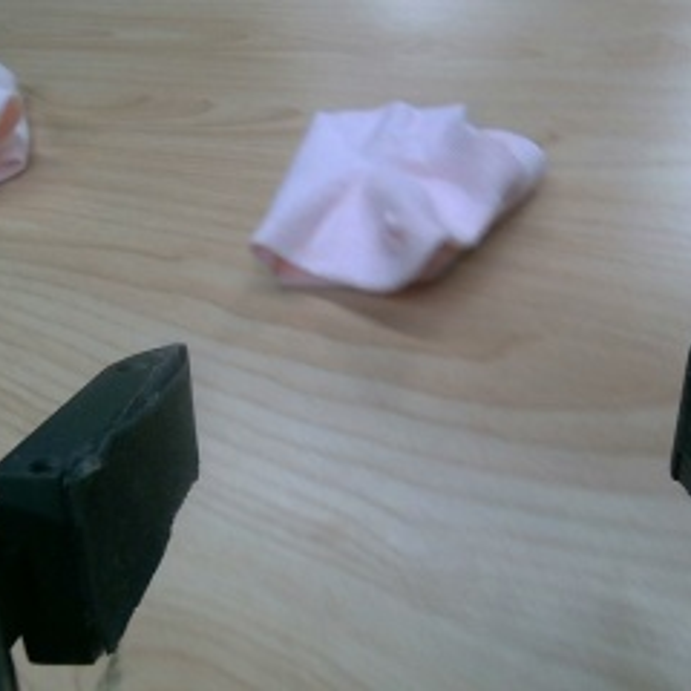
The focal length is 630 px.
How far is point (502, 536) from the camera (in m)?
0.156
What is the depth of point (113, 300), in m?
0.234
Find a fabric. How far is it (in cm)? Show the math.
Pixel: (404, 179)
Endpoints: (280, 192), (513, 205)
Apparent size = √((513 - 280)² + (205 - 192)²) = 233 px
True size ≈ 8.0 cm
Depth = focal length · true size / apparent size = 630 · 8.0 / 233 = 21.6 cm
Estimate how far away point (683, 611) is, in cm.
13.9
